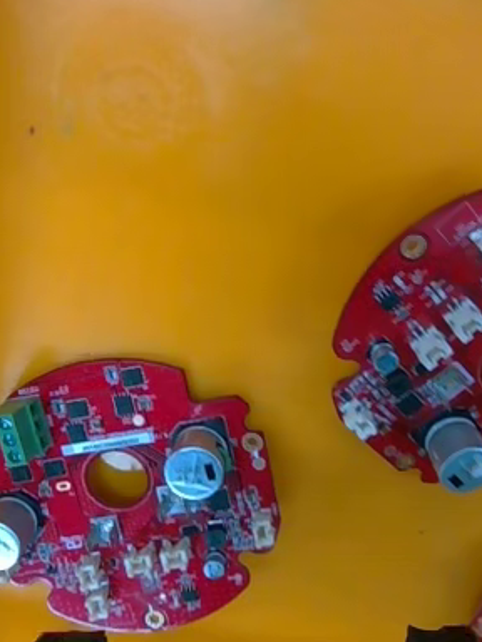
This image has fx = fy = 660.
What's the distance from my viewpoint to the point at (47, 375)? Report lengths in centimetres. around 19.1 centimetres
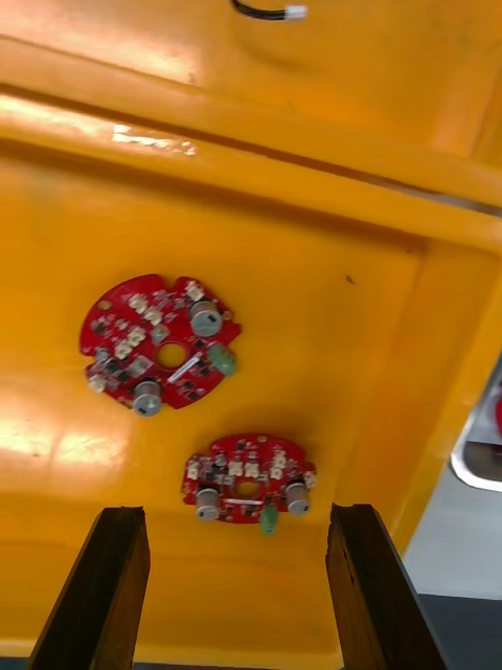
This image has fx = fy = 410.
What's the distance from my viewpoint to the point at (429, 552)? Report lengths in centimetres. around 34.1 centimetres
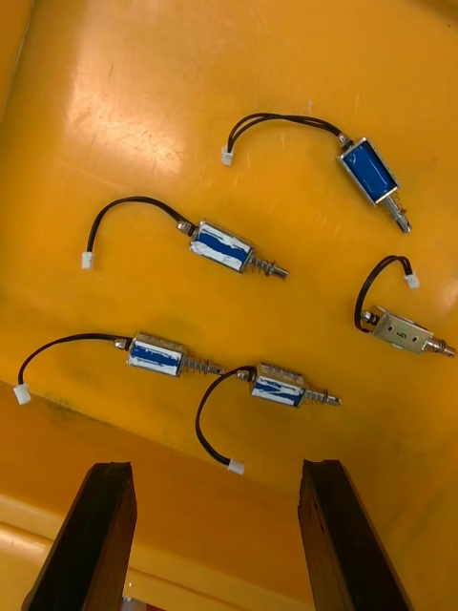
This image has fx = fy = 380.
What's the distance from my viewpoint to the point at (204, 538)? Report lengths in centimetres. around 18.7 centimetres
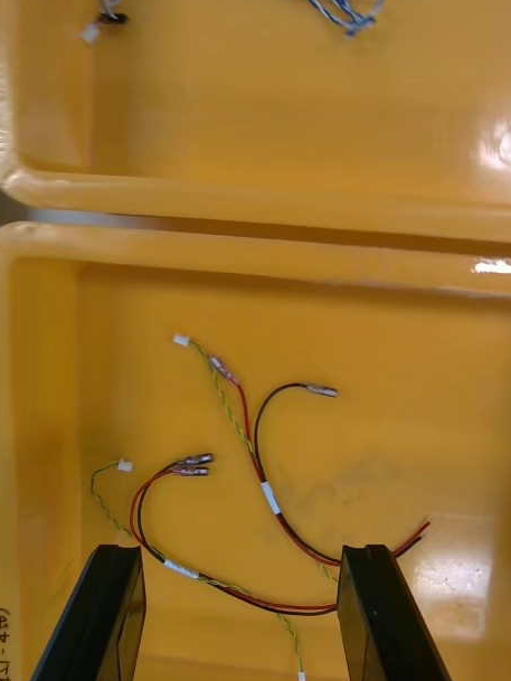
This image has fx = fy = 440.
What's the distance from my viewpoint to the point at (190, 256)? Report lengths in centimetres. around 18.5 centimetres
